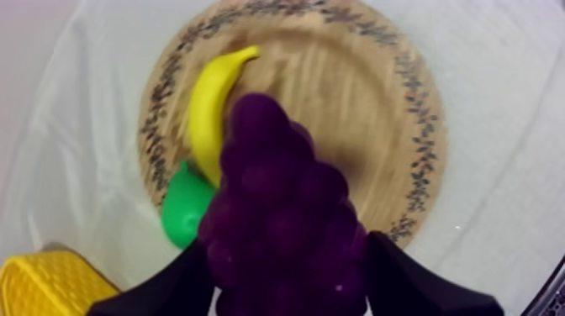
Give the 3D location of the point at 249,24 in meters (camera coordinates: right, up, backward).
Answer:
(-0.035, 0.146, -0.326)

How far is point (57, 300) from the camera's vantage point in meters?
0.276

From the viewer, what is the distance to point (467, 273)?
31.0 centimetres

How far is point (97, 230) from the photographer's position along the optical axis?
15.16 inches

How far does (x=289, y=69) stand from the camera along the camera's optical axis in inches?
12.79

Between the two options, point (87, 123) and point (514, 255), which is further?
point (87, 123)

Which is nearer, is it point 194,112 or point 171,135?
point 194,112

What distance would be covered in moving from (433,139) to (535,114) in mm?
139

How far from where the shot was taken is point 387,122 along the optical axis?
0.310 metres

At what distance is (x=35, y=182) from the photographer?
0.402 m

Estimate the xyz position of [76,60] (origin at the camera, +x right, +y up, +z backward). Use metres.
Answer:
(-0.286, 0.140, -0.370)

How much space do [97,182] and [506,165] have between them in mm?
494

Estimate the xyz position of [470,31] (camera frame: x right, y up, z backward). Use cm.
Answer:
(20.3, 14.0, -28.7)

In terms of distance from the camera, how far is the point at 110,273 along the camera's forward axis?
15.31 inches

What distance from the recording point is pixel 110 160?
1.217ft

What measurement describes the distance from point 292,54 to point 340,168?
0.416ft

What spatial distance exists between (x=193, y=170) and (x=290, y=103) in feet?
0.403

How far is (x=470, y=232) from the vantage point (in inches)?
12.03

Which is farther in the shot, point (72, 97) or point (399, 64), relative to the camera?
point (72, 97)

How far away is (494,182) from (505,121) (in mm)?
68

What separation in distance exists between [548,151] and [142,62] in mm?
490
